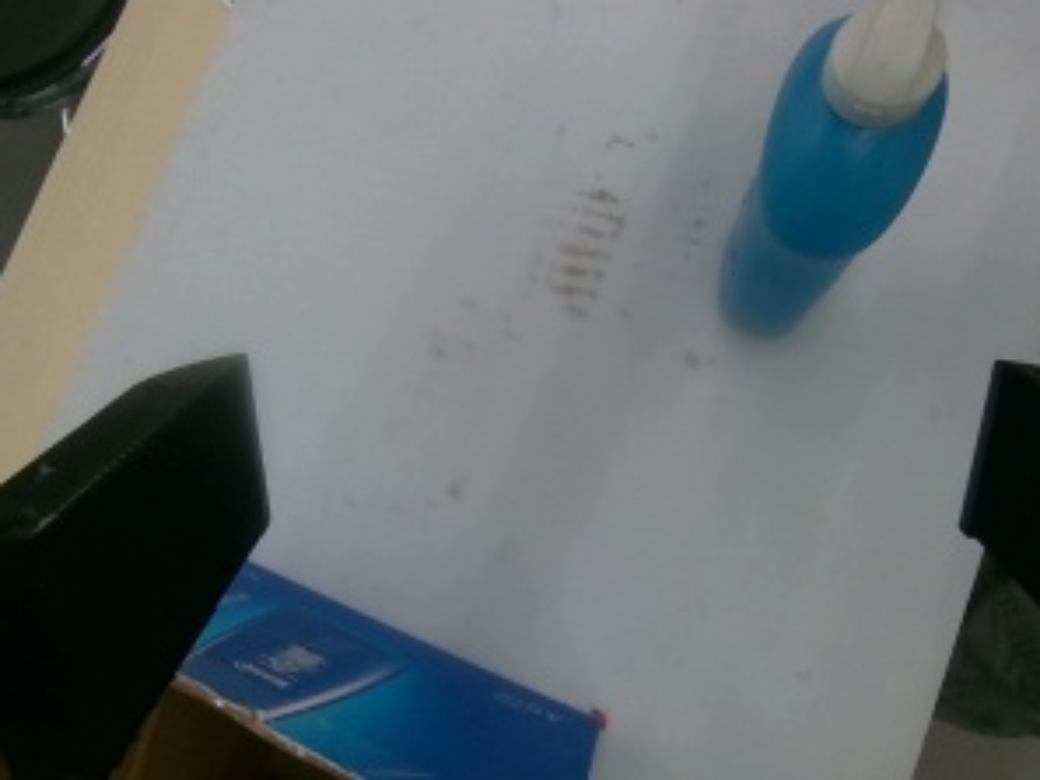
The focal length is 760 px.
Determine whether the cap is narrower than 7 cm.
Answer: yes
